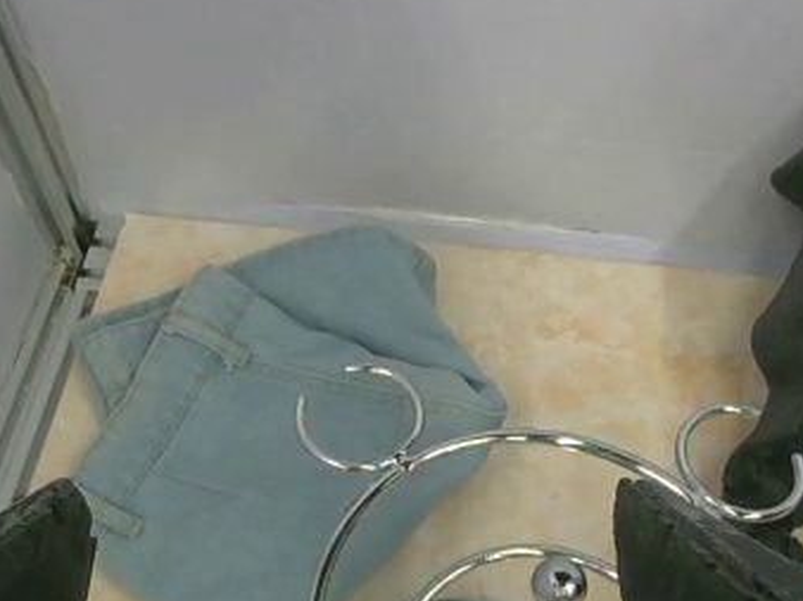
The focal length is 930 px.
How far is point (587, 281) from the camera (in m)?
0.65
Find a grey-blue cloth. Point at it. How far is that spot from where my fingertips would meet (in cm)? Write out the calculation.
Where the fingertips would meet: at (353, 503), depth ≈ 14.9 cm
Grey-blue cloth: at (217, 514), depth ≈ 53.6 cm
Ahead = object depth - fingertip depth = 53.6 - 14.9 = 38.7 cm
Right of the fingertips ≈ -7.6 cm
Down from the fingertips ≈ 5.6 cm
Total distance = √(ahead² + right² + down²) = √(38.7² + (-7.6)² + 5.6²) = 39.8 cm
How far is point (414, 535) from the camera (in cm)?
56.0
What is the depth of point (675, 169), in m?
0.61
